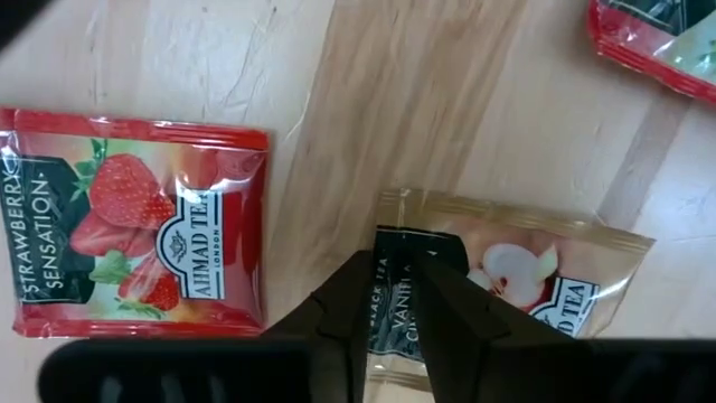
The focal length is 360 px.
the red strawberry sachet at (132,194) offset from fingertips: 65 millimeters to the left, 28 millimeters up, 14 millimeters back.
